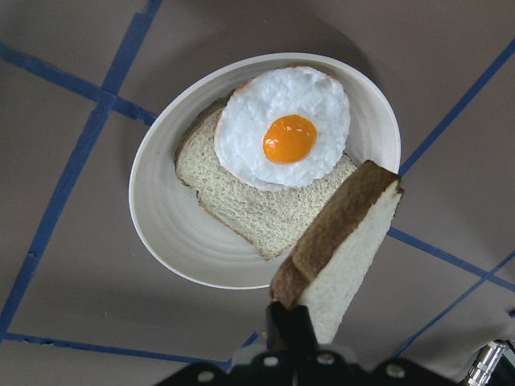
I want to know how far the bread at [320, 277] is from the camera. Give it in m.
0.153 m

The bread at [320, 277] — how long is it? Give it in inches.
2.8 in

